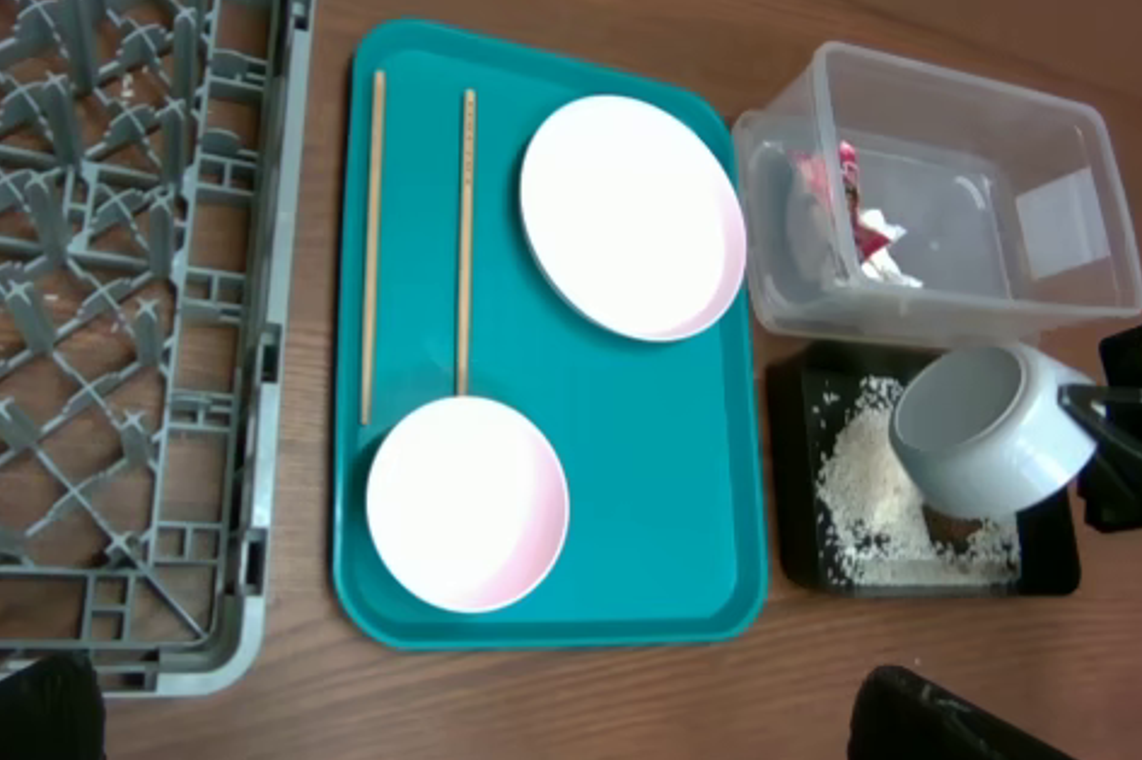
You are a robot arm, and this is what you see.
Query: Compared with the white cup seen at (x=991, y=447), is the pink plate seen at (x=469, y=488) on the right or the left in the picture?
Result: Left
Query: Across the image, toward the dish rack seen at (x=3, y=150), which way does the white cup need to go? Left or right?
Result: Left
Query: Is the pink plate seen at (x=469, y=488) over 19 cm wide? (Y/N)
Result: N
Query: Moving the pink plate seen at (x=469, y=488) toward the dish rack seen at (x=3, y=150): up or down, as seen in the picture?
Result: Up
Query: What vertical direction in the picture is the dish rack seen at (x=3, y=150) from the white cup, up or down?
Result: Up
